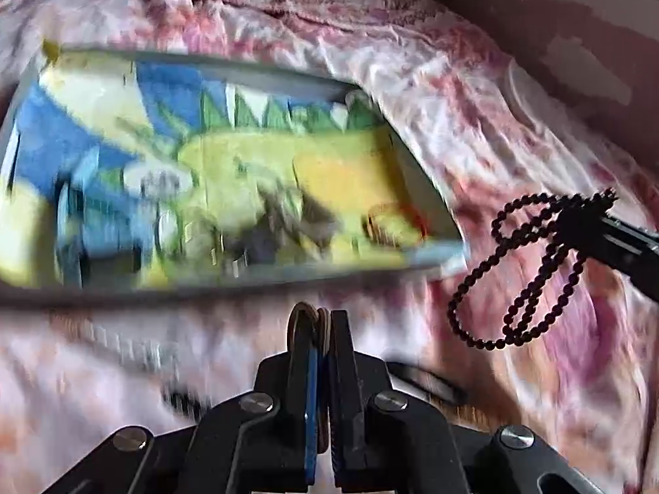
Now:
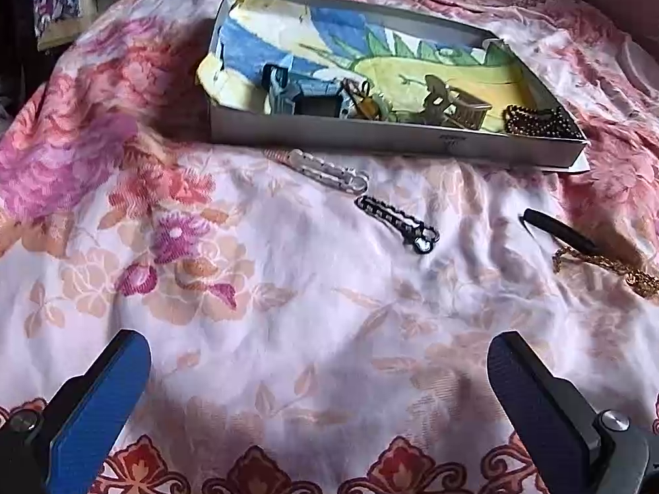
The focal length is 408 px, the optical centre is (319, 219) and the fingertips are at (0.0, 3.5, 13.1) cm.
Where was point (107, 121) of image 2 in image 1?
out of view
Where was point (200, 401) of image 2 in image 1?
out of view
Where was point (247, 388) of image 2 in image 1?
out of view
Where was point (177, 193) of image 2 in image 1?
out of view
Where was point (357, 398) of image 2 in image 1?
out of view
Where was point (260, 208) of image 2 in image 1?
[50, 421]
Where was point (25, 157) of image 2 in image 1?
out of view
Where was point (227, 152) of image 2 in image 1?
[8, 329]
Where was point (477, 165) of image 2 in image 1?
[324, 292]
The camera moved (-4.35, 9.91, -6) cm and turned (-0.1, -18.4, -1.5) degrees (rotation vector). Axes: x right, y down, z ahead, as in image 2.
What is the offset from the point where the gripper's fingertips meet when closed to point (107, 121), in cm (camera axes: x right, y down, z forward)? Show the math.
Match in image 1: out of view, so can't triangulate
Depth by eye ~ 27.5 cm
Right of the camera ~ -16.2 cm
Down from the camera ~ -7.5 cm
Offset = (right, down, depth) - fingertips = (-16.2, -7.5, 27.5) - (0.0, 3.5, 13.1) = (-16.2, -11.0, 14.4) cm
Would closing now pinch that exact spot? no
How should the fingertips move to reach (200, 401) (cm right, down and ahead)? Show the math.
Match in image 1: out of view, so can't triangulate
Depth by eye ~ 14.7 cm
Right of the camera ~ -4.8 cm
Down from the camera ~ 7.3 cm
Offset = (right, down, depth) - fingertips = (-4.8, 7.3, 14.7) - (0.0, 3.5, 13.1) = (-4.8, 3.8, 1.6) cm
Would closing now pinch that exact spot? no
